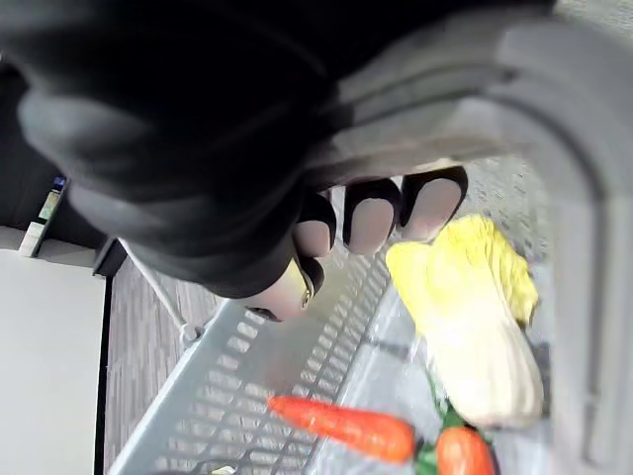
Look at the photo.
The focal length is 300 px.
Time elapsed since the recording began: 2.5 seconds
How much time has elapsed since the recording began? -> The elapsed time is 2.5 seconds.
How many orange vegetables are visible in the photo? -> Two orange vegetables.
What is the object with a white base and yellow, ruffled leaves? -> It is a cabbage.
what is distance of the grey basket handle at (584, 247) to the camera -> 2.6 inches
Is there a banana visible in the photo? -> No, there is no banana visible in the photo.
